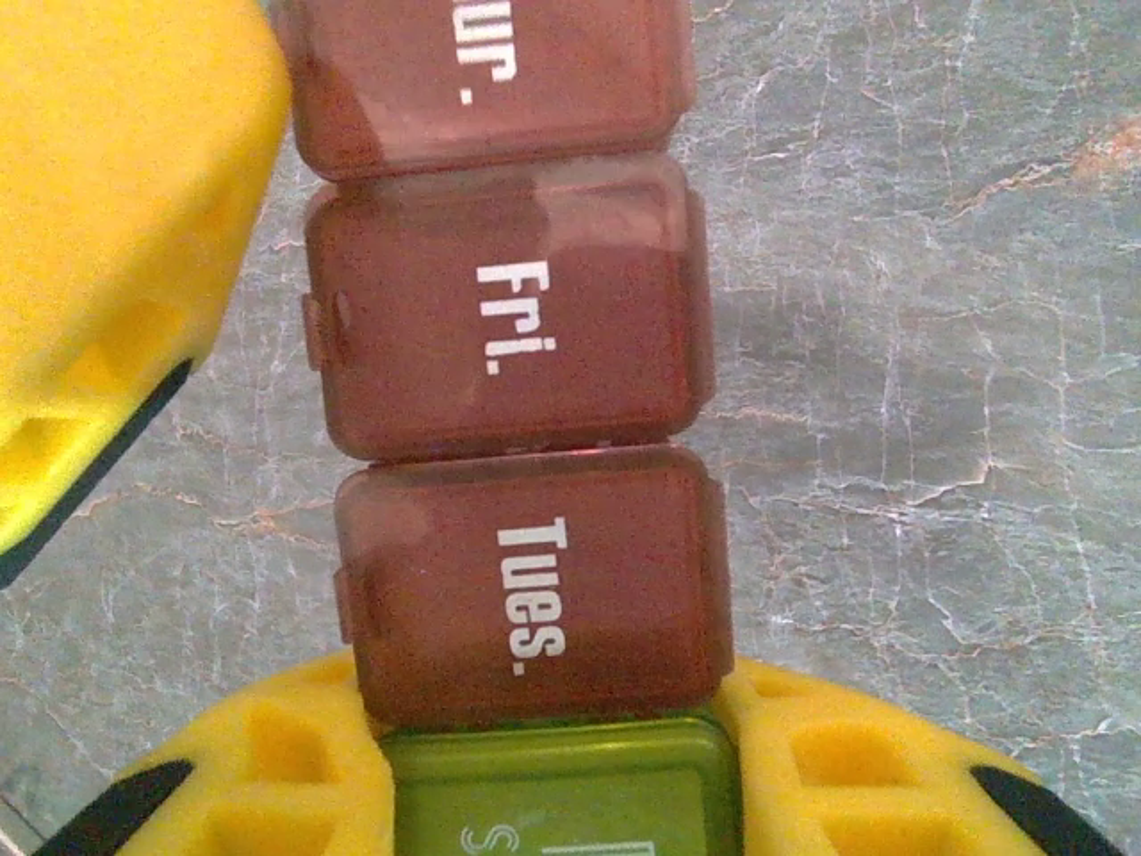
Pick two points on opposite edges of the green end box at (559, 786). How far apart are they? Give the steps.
Physical span ≈ 2.9 cm
Opposite edges: (396, 786), (738, 786)
Span in the image = 738 - 396 = 342 px
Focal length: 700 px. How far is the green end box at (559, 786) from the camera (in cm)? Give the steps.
Depth = focal length * physical span / span in the image = 700 * 2.9 / 342 = 5.9 cm
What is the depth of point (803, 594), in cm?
17.5
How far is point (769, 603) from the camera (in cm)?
17.8
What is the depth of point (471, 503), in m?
0.07
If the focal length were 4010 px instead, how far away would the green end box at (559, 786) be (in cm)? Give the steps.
Depth = focal length * physical span / span in the image = 4010 * 2.9 / 342 = 34.0 cm
